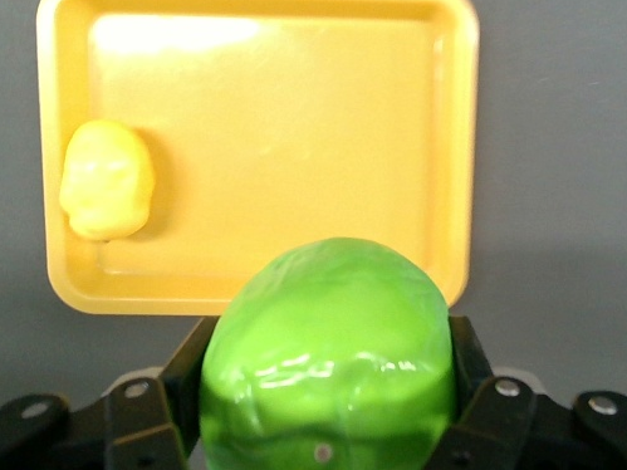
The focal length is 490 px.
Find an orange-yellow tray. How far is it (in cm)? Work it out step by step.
Location: (299, 107)
Endpoints: (42, 141), (472, 152)
Size in the image = sqrt((472 - 42)^2 + (152 - 141)^2) = 430 px
Actual size: about 33.0 cm
Depth = focal length * actual size / size in the image = 490 * 33.0 / 430 = 37.6 cm
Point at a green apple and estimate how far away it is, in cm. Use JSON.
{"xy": [327, 373], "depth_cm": 12.2}
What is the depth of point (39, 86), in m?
0.392
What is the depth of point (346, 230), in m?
0.413
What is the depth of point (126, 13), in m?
0.387
